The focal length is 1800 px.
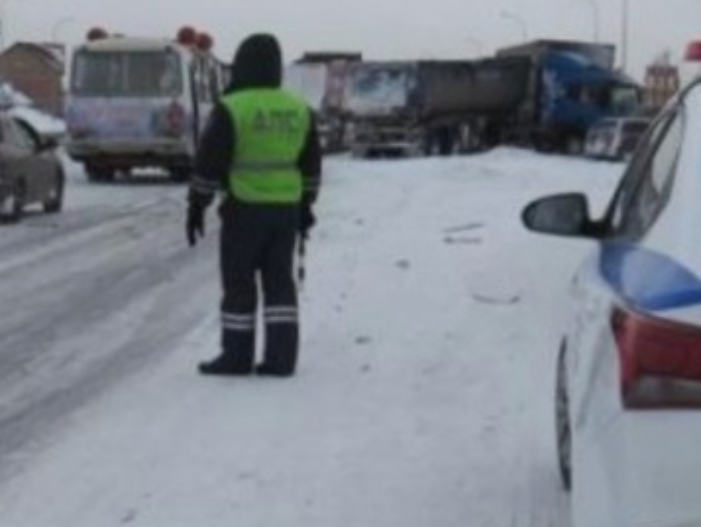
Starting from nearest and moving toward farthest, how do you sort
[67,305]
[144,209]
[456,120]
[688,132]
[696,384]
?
[696,384], [688,132], [67,305], [144,209], [456,120]

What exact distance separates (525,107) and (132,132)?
78.2 ft

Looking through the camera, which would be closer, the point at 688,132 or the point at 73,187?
the point at 688,132

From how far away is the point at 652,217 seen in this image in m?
4.75

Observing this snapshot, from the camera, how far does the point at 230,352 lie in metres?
9.97

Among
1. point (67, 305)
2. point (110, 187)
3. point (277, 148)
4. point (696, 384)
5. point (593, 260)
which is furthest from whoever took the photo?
point (110, 187)

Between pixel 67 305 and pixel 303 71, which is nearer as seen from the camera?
pixel 67 305

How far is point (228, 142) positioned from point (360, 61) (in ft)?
146

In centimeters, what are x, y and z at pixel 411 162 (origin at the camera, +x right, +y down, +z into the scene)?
(122, -207, 3710)

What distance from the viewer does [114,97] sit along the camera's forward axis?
32289mm

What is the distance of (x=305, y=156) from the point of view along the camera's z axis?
32.8 ft

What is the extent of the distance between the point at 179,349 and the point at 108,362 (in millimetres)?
675

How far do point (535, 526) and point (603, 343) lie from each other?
2.34m

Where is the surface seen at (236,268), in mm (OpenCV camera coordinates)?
(-620, 27, 9812)

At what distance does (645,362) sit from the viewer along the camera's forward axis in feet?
12.6

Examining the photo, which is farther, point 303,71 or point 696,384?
point 303,71

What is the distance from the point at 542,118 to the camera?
53840 millimetres

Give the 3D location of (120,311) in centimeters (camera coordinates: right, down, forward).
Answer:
(-168, 36, 1317)

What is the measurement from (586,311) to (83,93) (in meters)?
27.8

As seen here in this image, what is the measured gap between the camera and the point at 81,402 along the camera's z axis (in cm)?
922

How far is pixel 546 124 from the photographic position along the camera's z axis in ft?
176

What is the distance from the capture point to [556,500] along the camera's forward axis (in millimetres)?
7107

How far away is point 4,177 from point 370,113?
29.4 metres
